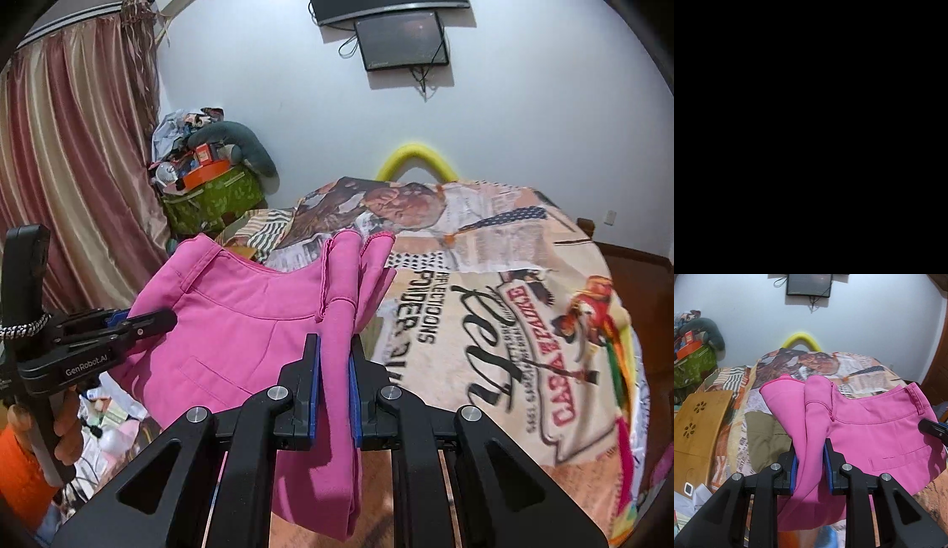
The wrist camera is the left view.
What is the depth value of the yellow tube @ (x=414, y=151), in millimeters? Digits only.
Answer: 1153
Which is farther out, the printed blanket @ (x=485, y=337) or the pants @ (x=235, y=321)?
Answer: printed blanket
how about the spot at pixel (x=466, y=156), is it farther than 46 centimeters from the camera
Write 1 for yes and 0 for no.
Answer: 1
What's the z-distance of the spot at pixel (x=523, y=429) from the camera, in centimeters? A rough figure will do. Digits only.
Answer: 20
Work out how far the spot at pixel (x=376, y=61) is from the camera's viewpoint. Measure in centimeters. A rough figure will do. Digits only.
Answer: 86
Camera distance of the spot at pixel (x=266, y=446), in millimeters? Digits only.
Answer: 58
